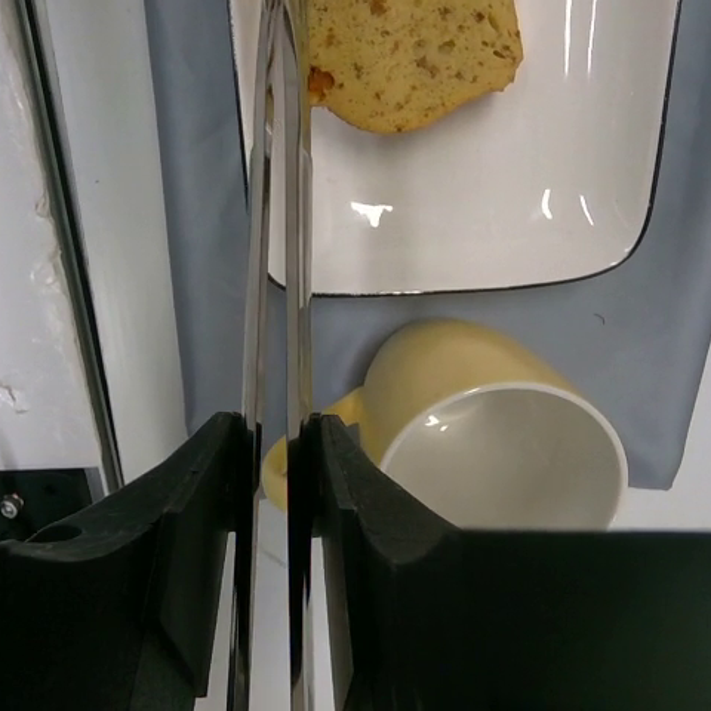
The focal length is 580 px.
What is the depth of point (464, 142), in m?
0.225
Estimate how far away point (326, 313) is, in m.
0.261
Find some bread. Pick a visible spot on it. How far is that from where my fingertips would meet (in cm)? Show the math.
Where the fingertips would meet: pixel (276, 426), depth ≈ 14.9 cm
Bread: pixel (412, 61), depth ≈ 19.5 cm
Ahead = object depth − fingertip depth = 19.5 − 14.9 = 4.6 cm
Right of the fingertips ≈ 4.4 cm
Down from the fingertips ≈ -11.7 cm
Distance = √(ahead² + right² + down²) = √(4.6² + 4.4² + (-11.7)²) = 13.3 cm
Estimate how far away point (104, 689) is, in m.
0.062
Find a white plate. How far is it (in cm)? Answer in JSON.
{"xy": [479, 208], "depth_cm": 23.1}
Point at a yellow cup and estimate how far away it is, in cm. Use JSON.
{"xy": [493, 430], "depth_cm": 23.5}
